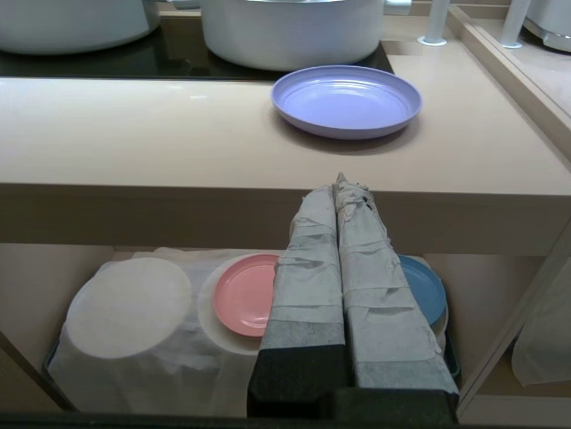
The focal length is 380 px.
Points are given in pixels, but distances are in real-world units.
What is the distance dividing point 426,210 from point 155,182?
28.0 centimetres

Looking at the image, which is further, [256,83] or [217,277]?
[217,277]

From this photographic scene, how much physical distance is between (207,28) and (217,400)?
0.668 m

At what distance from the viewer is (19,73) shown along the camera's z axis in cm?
61.5

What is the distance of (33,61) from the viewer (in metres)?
0.649

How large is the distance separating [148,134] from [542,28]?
72.7 cm

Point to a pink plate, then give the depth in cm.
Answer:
(244, 294), 77.7 cm

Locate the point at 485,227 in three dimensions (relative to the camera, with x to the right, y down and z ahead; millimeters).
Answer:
(217, 15, 405)

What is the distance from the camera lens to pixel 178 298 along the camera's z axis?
785 mm

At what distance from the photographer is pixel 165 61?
0.640 m

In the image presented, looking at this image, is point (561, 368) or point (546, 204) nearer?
point (546, 204)

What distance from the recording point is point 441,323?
27.86 inches

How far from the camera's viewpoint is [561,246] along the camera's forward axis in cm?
43.4

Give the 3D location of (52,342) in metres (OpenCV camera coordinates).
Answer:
(-0.445, 0.244, 0.746)

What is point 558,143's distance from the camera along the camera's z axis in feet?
1.444

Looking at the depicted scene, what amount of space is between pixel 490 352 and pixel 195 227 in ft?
1.743

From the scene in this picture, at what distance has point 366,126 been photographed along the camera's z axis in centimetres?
47.1

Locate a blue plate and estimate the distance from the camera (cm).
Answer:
[426, 289], 75.5 cm

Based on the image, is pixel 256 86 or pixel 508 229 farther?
pixel 256 86
